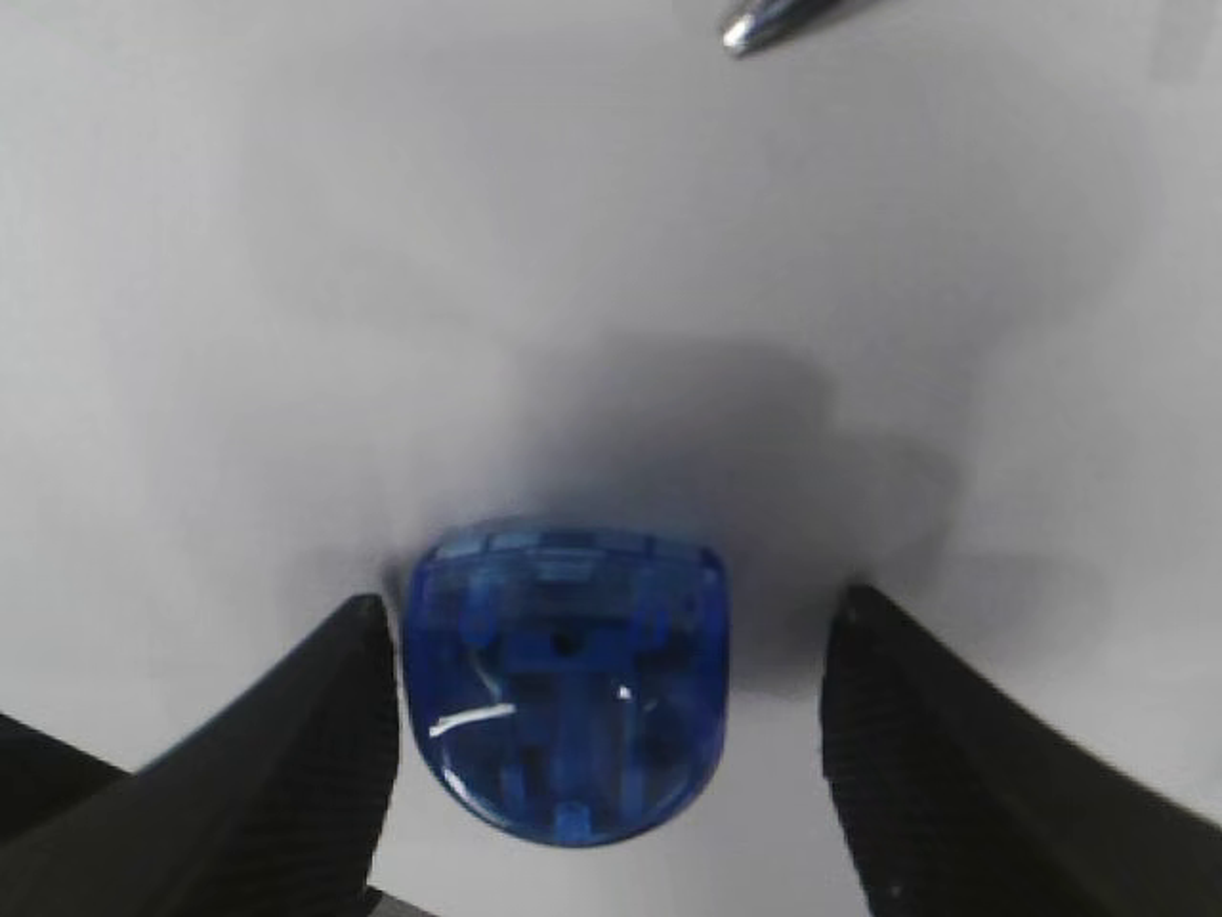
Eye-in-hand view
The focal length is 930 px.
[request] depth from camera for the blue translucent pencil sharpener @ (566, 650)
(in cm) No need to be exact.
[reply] Looks like 11 centimeters.
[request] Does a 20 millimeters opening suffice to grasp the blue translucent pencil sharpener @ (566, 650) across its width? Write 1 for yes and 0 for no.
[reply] 0
